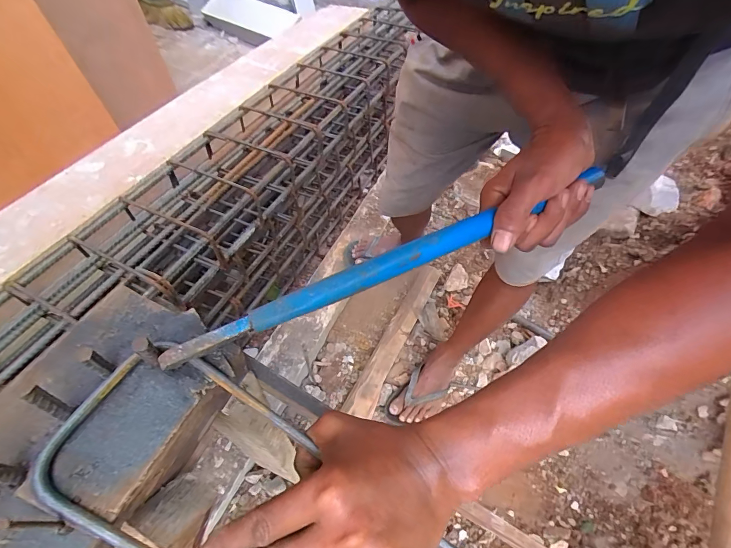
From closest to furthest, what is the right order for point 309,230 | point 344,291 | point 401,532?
1. point 401,532
2. point 344,291
3. point 309,230

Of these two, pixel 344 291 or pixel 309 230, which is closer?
pixel 344 291

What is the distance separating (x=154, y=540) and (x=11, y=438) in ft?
0.385

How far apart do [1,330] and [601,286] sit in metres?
1.548

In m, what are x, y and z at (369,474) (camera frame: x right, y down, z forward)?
(0.003, 0.123, 0.227)

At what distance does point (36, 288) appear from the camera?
0.711 metres

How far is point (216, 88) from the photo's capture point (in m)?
1.086

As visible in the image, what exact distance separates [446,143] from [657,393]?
520mm

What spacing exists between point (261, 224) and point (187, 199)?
0.209 metres

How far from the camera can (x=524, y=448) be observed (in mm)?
236

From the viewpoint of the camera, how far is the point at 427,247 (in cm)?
30.8

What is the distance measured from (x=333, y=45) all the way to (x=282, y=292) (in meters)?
0.867

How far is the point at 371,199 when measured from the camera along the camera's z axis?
139.8 cm

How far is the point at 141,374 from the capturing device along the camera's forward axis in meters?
0.274

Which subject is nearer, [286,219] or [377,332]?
[286,219]

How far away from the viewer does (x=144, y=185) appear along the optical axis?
83.6 centimetres

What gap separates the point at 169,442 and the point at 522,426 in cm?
23.8

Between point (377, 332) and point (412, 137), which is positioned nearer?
point (412, 137)

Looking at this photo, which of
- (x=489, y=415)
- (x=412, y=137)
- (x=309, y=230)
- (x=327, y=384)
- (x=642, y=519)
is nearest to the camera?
(x=489, y=415)

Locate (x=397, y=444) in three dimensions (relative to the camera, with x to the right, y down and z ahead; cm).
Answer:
(2.2, 11.7, 25.5)

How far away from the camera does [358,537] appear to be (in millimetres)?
200

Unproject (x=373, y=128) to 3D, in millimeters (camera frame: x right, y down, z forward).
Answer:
(27, -505, 1286)

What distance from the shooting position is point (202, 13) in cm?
226.3
